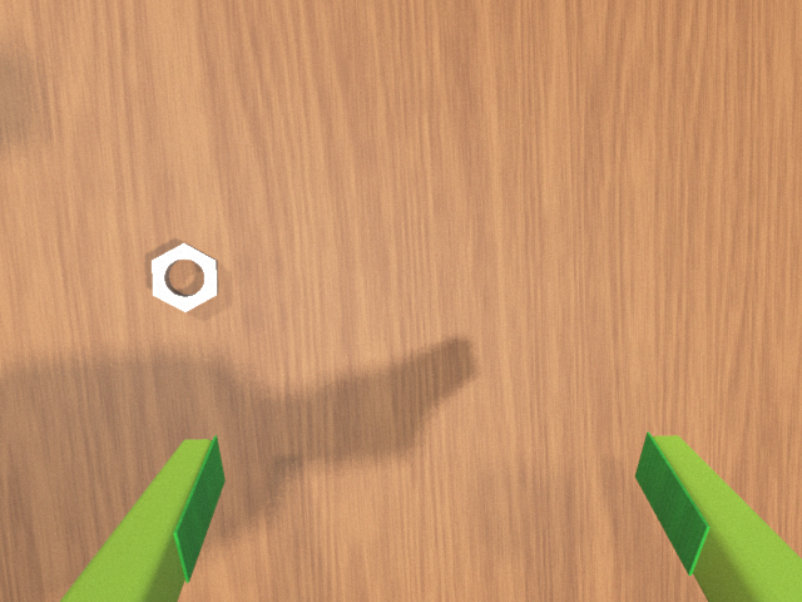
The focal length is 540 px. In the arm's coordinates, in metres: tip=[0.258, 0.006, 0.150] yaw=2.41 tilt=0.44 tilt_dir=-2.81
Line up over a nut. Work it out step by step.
Nut: pixel (166, 285)
Spot straight below the gripper: (382, 395)
Gap right in the image: about -0.061 m
Gap up in the image: about 0.037 m
Image right, in the arm's axes = (cos(yaw), sin(yaw)) = (cos(2.41), sin(2.41)) = (-0.744, 0.668)
Image up, in the arm's axes = (-sin(yaw), cos(yaw)) = (-0.668, -0.744)
Move = gap right * image right + gap up * image up = -0.061 * (-0.744, 0.668) + 0.037 * (-0.668, -0.744) = (0.021, -0.068) m
New position = tip + move = (0.258, 0.006) + (0.021, -0.068) = (0.279, -0.062) m
Length of the move = sqrt(0.021^2 + (-0.068)^2) = 0.071 m
Lined up already (within 0.02 m)? 0.071 >= 0.02, so no
